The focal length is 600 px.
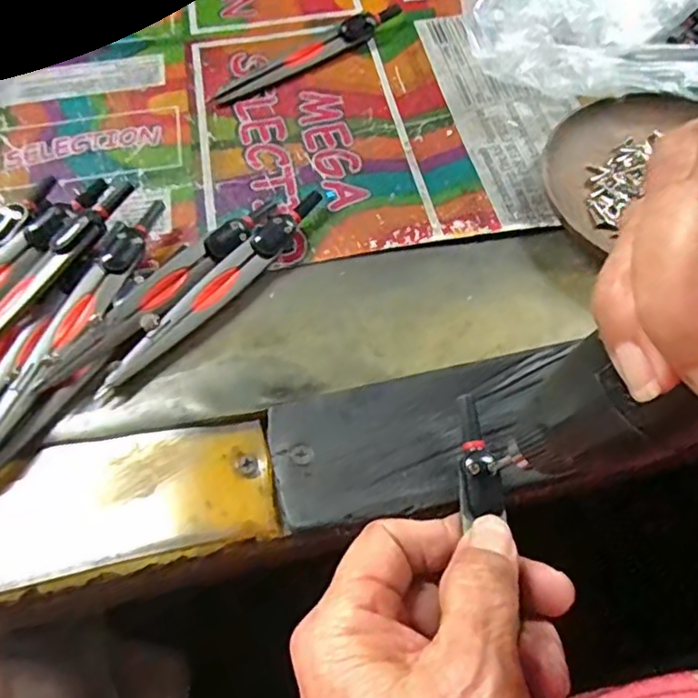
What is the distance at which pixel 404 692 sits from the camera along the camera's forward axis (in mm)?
149

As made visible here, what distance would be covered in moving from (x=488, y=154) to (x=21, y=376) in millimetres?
238

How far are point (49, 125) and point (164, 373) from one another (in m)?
0.179

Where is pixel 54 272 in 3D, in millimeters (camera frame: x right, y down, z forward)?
(-123, -32, 251)

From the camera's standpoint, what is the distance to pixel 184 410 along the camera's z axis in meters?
0.232

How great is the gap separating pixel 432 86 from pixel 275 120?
90 mm

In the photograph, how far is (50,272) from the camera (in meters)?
0.250

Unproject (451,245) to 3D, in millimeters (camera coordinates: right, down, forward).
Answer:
(47, -48, 278)

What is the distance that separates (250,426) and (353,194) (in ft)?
0.424

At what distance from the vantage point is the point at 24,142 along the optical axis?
31.9 cm

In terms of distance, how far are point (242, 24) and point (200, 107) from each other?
0.267ft

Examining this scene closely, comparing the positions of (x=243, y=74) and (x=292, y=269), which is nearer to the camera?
(x=292, y=269)

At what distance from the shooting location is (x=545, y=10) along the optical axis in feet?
1.033

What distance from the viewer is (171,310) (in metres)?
0.250

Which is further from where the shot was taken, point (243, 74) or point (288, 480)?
point (243, 74)

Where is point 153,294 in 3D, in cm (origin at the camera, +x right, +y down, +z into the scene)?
(-8.1, -2.3, 25.0)

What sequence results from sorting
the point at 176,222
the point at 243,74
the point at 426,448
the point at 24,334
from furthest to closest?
the point at 243,74 → the point at 176,222 → the point at 24,334 → the point at 426,448

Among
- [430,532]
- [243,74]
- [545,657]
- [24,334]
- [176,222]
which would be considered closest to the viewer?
[545,657]

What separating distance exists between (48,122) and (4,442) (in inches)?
7.69

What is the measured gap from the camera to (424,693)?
147 millimetres

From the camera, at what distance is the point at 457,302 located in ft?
0.865

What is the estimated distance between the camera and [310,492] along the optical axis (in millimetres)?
213

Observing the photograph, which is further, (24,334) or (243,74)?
(243,74)
